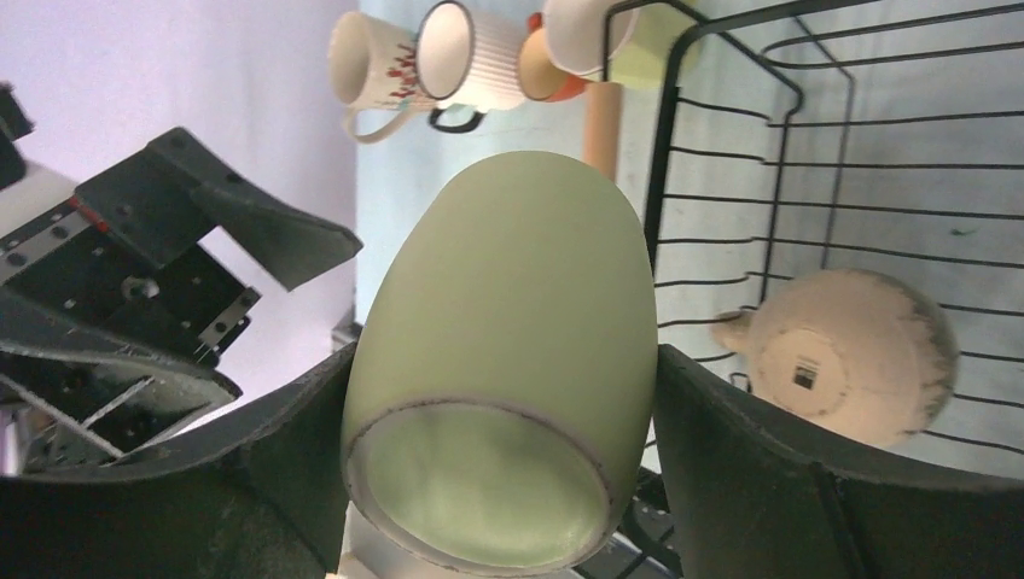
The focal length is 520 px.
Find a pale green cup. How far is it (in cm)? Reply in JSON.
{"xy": [502, 380], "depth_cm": 9.3}
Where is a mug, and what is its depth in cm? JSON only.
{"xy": [471, 41], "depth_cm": 46.0}
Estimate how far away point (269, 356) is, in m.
0.858
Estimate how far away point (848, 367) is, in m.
0.260
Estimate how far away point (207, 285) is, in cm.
28.0
